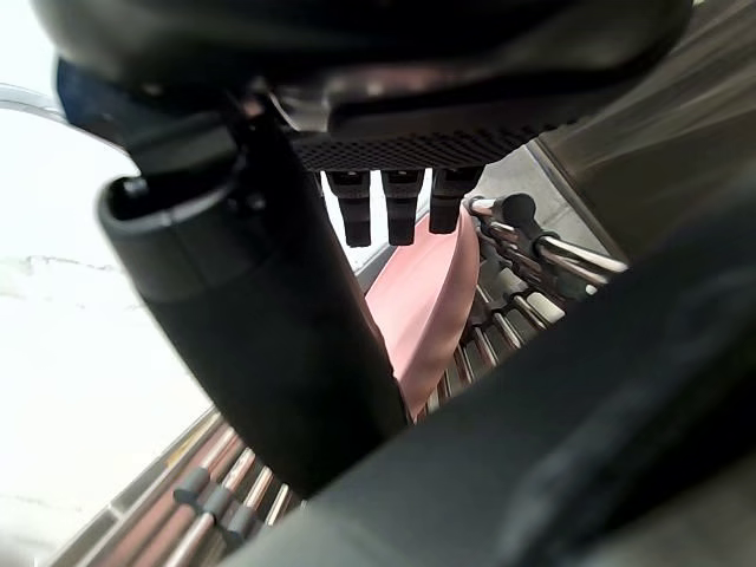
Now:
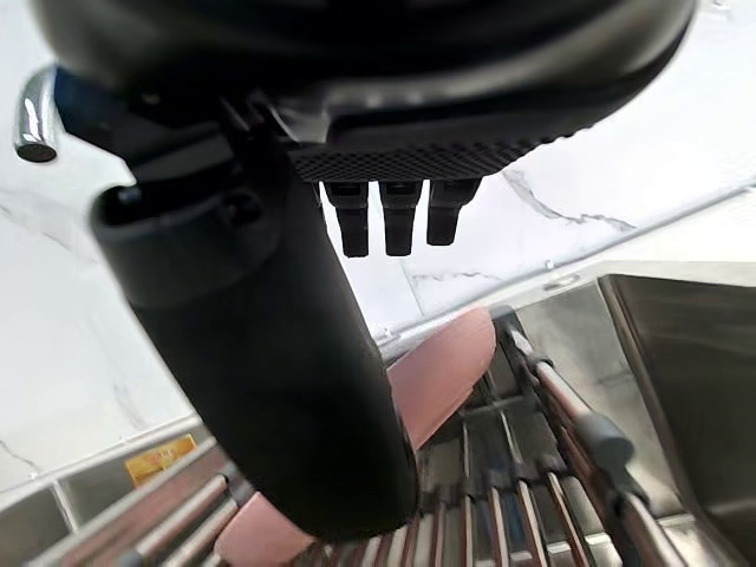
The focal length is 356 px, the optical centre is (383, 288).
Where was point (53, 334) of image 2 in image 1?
[41, 395]
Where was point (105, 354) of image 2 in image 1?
[101, 394]
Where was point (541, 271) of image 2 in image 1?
hidden
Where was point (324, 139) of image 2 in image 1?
on the gripper
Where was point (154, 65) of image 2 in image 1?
on the gripper
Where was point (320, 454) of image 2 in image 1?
on the gripper
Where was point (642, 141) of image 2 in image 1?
hidden
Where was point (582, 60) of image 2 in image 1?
on the gripper
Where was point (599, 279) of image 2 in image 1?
hidden
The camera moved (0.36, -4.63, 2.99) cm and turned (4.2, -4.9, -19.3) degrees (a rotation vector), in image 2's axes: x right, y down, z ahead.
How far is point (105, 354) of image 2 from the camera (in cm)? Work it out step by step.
In image 1: (101, 394)
Lens distortion: small
Without the rotation = (101, 394) rotated by (-4.2, 4.9, 19.3) degrees = (122, 324)
Parallax in y = 324 - 354 = -30 px
Pixels from centre = 324 - 288 = 36 px
Depth = (focal length * move down - pixels from centre * move ahead) / parallax = (356 * (-4.63) - 36 * 2.99) / (-30) = (-1648.28 - 107.64) / (-30) = -1755.92 / (-30) = 58.5 cm
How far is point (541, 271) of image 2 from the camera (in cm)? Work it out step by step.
In image 1: hidden, so can't triangulate
Depth by eye ≈ 41.4 cm
